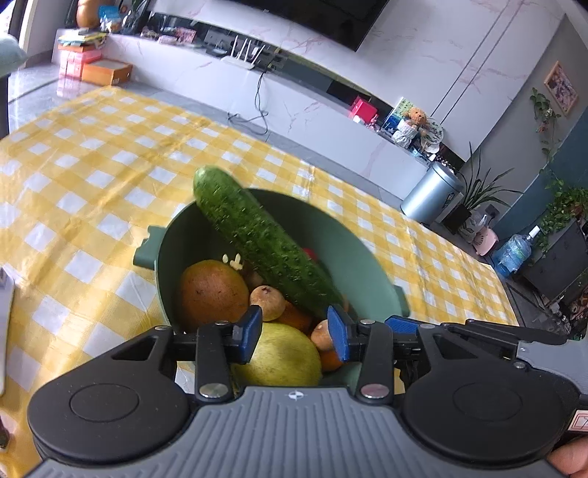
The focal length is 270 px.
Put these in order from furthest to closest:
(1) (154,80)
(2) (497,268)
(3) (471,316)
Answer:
(2) (497,268), (1) (154,80), (3) (471,316)

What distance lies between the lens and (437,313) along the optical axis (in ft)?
1.291

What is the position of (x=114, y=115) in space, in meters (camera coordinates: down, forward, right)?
(-0.225, 0.359, -0.313)

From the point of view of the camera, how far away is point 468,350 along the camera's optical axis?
0.073 meters

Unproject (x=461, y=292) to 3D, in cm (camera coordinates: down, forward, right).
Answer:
(9.4, 47.9, 33.8)

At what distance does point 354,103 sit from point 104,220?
72.52 inches

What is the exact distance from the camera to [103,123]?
332 mm

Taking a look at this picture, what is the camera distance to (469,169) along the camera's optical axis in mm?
1845

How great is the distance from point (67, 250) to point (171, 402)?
9.19 inches

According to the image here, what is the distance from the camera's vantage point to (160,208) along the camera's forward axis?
11.13 inches

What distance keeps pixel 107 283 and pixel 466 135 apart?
2.264 m

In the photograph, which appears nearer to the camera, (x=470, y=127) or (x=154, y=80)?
(x=154, y=80)

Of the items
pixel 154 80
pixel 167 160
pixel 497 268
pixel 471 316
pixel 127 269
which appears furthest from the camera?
pixel 497 268

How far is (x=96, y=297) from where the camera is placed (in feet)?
0.597

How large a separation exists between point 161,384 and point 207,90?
5.762 ft

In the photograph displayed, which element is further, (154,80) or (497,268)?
(497,268)

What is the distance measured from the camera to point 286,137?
5.308 ft

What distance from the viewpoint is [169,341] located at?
3.36 inches

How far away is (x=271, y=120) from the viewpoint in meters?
1.549

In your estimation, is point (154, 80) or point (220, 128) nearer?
point (220, 128)

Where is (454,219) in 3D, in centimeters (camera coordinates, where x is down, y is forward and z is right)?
(-20.7, 191.3, 126.3)

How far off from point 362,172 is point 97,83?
1.866 metres

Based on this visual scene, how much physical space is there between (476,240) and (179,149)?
2.371 metres
